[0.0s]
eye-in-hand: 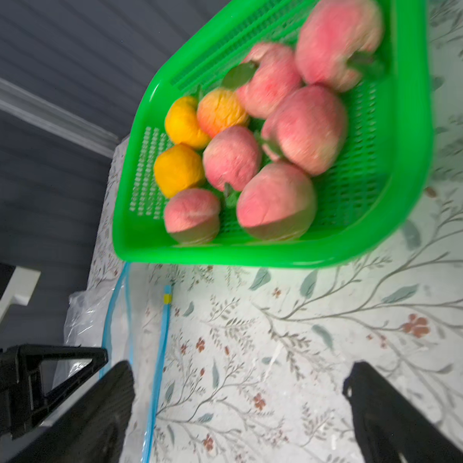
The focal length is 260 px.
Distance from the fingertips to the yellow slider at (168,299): 329 mm.
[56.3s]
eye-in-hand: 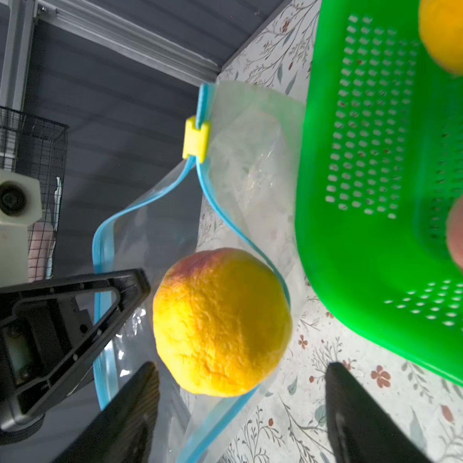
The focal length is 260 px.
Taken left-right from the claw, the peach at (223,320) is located 11 mm to the left.
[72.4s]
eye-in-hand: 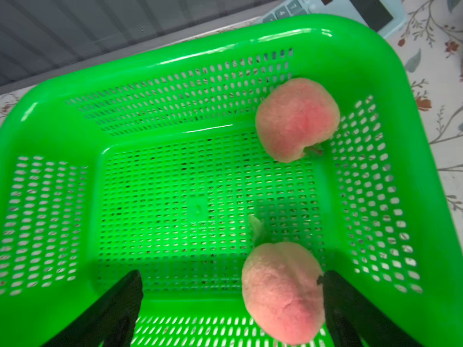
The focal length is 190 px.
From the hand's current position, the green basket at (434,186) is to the right.
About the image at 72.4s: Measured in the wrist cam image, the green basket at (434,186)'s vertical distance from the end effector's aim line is 27 mm up.
